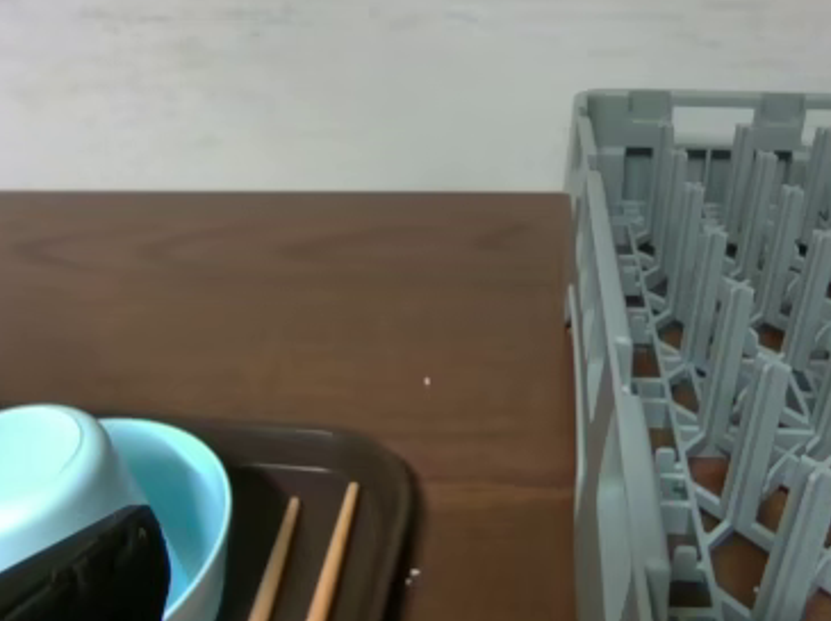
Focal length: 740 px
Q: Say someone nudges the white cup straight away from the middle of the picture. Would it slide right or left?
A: left
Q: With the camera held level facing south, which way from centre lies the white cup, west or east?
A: east
